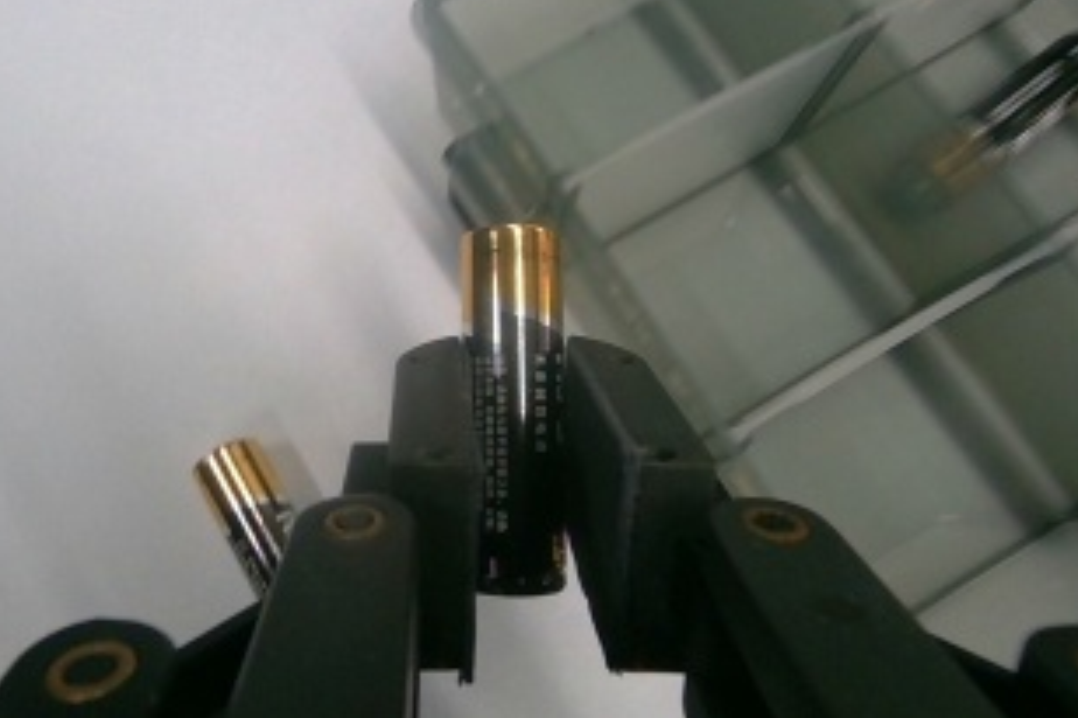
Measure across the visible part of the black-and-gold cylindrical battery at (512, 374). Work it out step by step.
Physical span: about 4.6 cm
Edge pixels: (512, 225), (512, 593)
Span in the image = 593 - 225 = 368 px
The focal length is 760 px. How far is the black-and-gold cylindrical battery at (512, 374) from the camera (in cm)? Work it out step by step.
Distance from the camera = focal length * physical span / span in the image = 760 * 4.6 / 368 = 9.5 cm
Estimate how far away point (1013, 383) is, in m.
0.145
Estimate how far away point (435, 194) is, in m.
0.173
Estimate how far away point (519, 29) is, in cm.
17.7
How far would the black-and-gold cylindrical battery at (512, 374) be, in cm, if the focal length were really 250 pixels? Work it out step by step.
Distance from the camera = focal length * physical span / span in the image = 250 * 4.6 / 368 = 3.1 cm
